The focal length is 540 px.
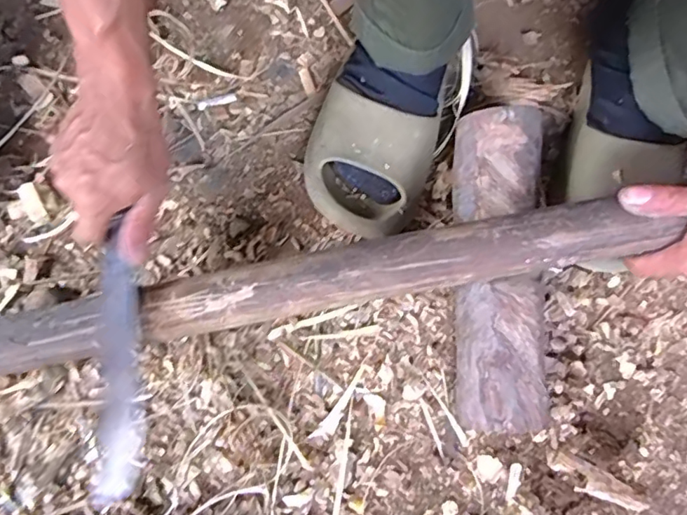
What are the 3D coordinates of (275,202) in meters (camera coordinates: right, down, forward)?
(-0.064, -0.051, 0.508)

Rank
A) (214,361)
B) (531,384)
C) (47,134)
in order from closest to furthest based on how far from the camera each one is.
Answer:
(531,384), (214,361), (47,134)

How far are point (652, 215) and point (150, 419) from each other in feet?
1.42

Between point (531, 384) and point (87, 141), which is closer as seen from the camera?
point (87, 141)

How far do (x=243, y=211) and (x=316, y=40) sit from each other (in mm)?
195

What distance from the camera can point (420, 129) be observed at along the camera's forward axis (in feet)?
1.55

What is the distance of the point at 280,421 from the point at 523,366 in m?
0.21

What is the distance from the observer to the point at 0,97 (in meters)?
0.55

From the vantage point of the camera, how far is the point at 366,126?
0.48 metres

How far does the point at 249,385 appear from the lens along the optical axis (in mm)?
466

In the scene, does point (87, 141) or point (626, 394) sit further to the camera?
point (626, 394)

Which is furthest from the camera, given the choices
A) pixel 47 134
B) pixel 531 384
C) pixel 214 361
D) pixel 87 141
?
pixel 47 134

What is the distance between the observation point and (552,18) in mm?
560

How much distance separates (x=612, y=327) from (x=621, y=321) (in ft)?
0.03

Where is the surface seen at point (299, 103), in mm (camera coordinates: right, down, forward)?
(-44, -152, 537)

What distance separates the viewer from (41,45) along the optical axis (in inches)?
22.06

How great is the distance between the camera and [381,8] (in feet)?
1.08

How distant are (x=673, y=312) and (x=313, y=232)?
13.19 inches

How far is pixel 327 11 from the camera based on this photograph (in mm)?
567

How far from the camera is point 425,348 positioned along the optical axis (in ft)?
1.57

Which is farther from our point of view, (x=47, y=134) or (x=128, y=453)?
(x=47, y=134)

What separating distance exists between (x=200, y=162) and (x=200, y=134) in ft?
0.10

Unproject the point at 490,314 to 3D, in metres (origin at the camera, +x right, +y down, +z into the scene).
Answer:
(0.119, 0.047, 0.439)
